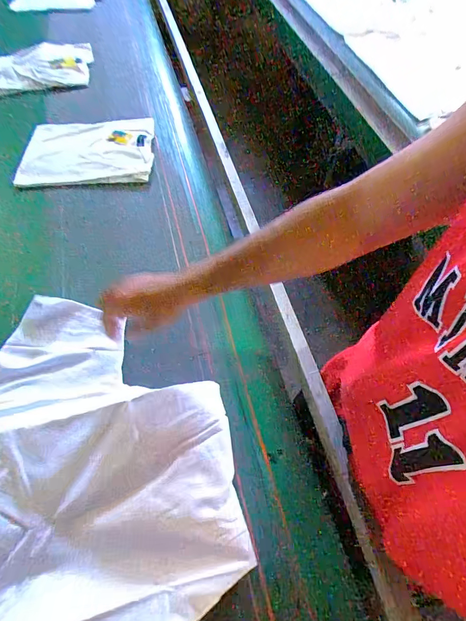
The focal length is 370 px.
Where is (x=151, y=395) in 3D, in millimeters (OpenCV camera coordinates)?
(-114, 119, 513)

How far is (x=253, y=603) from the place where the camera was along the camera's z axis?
17.49 inches

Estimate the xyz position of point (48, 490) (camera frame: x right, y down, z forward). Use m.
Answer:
(-0.237, 0.231, 0.470)

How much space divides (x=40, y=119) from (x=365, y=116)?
997 mm

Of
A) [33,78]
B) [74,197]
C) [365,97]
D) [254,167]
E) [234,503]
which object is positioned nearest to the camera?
[234,503]

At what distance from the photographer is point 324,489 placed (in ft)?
1.688

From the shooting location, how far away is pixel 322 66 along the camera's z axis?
3.460 feet

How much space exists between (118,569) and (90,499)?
0.286 feet

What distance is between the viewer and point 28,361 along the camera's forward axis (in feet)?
1.931

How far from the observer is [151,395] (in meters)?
0.513

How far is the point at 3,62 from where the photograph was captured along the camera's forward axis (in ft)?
3.164

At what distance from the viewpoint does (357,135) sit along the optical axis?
48.29 inches

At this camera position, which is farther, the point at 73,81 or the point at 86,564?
the point at 73,81

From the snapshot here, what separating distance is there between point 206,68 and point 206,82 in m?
0.032

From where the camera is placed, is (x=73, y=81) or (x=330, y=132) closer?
(x=73, y=81)

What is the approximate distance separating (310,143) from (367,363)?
90.6 centimetres

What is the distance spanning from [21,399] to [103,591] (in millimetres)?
283

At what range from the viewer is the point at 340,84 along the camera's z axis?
1.099 metres

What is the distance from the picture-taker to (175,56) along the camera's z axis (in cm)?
126.5

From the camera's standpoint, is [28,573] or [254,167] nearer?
[28,573]

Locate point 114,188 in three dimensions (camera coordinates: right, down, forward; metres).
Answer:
(-0.264, -0.273, 0.817)

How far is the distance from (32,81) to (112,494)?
3.513 feet

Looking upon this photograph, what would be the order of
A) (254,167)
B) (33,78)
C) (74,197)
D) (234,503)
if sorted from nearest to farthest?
(234,503)
(74,197)
(33,78)
(254,167)
